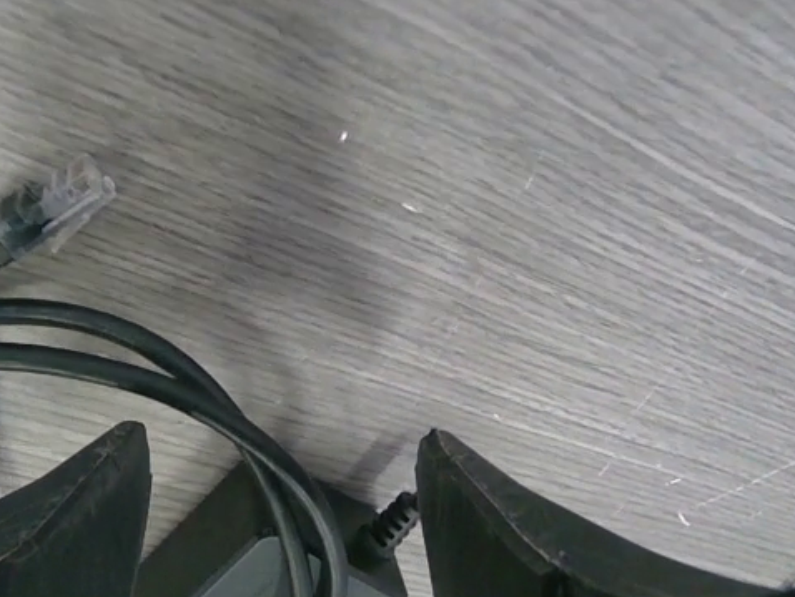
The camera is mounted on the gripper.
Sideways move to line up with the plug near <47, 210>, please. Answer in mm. Close to 43 mm left.
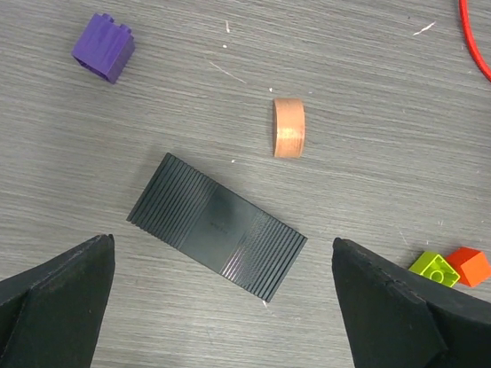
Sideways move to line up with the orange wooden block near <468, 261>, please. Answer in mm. Close to 221 mm right.
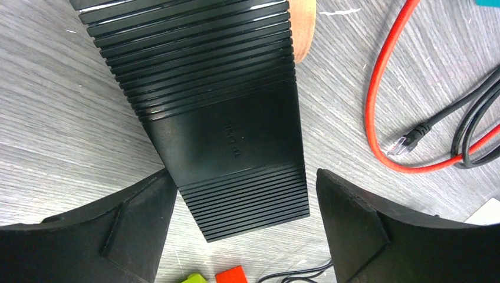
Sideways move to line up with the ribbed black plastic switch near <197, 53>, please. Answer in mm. Close to 16 mm left.
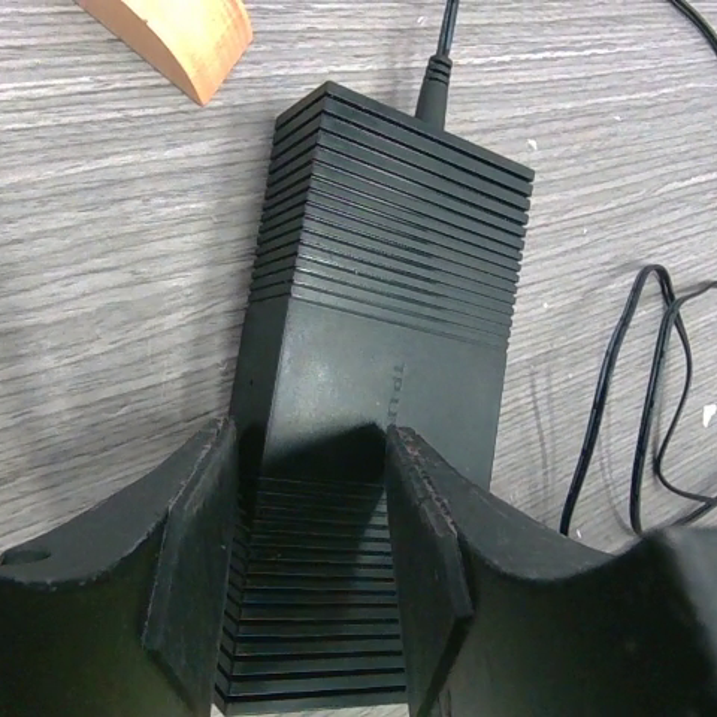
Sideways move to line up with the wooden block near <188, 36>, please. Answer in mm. Close to 28 mm left.
